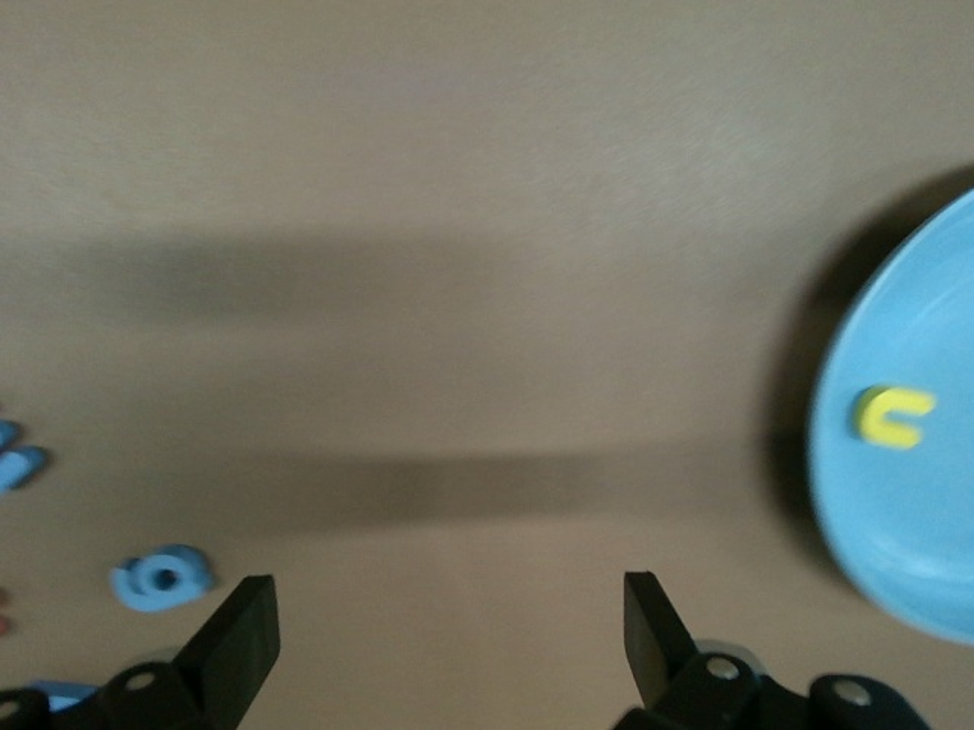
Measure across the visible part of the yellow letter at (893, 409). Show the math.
Real size ≈ 2.4 cm
Endpoints: (887, 445), (898, 387)
Apparent size = √((898 − 887)² + (445 − 387)²) = 59 px
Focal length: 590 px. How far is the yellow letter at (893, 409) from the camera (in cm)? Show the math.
Depth = focal length × real size ÷ apparent size = 590 × 2.4 ÷ 59 = 24.0 cm
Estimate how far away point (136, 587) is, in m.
0.240
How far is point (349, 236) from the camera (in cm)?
21.7
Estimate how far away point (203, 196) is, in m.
0.212
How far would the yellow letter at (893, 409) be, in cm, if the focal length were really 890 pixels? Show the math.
Depth = focal length × real size ÷ apparent size = 890 × 2.4 ÷ 59 = 36.2 cm
